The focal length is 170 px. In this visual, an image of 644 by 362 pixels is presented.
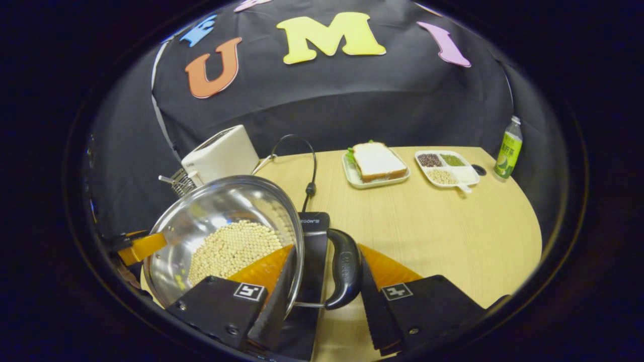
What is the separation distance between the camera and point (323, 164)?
437mm

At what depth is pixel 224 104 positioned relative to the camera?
0.478 meters

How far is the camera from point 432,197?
0.277 m

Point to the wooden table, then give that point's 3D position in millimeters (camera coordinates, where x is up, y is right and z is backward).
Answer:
(453, 236), at (-100, 222, -197)

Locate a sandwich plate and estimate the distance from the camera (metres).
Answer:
(375, 163), 0.344 metres

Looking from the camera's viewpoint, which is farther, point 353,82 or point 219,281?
point 353,82

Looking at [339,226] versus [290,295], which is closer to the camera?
[290,295]

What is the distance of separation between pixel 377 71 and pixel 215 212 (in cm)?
63.2

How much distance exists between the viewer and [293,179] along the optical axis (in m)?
0.402

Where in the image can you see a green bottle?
(507,149)

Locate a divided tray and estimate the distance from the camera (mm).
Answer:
[445, 168], 314 mm

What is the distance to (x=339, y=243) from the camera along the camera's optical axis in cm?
11.9

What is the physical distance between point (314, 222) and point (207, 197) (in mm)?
185

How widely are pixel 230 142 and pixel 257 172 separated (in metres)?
0.145

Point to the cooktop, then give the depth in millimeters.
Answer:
(315, 241), 197 millimeters

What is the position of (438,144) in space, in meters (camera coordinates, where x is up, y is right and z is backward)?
(0.192, 0.483, -0.533)

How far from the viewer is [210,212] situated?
22.4 centimetres

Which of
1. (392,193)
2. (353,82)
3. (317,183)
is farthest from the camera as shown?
(353,82)

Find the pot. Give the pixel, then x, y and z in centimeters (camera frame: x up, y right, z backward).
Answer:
(216, 206), at (-4.0, -17.6, -22.7)

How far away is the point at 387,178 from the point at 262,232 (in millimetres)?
266

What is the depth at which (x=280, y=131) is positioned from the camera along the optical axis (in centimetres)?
58.1

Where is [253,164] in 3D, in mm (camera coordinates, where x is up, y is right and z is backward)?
(73, -214, -467)

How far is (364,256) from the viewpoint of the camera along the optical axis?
11.5 centimetres
